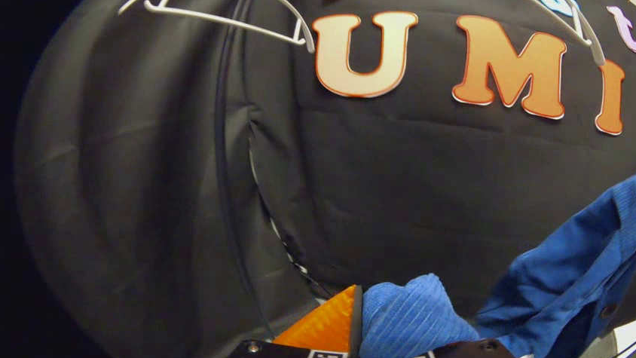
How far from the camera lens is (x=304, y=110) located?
0.74m

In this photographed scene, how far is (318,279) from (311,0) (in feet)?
3.99

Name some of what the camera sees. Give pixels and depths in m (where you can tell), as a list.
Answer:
- black cloth wall (417, 183): 0.646 m
- white hangers (221, 10)
- blue ribbed cloth garment (410, 326)

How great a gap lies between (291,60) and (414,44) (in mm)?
396

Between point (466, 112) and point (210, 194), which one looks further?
point (210, 194)

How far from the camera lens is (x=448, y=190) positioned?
60.9 centimetres

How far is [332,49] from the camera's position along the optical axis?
0.62 meters

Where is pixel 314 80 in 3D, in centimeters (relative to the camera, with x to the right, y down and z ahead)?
(-2.3, -34.3, 68.9)

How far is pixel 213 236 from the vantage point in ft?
2.34

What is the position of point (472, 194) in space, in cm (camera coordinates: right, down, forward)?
(43.4, 5.3, 57.9)

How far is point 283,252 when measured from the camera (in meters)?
0.94

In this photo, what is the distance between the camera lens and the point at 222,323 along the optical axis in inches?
26.92

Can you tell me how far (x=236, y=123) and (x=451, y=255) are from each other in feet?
2.85

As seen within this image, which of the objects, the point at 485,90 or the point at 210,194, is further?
the point at 210,194

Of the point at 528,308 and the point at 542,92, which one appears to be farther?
the point at 542,92

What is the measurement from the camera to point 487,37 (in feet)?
1.33

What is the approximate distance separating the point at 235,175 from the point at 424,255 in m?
0.70

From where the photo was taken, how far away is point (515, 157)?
1.607ft
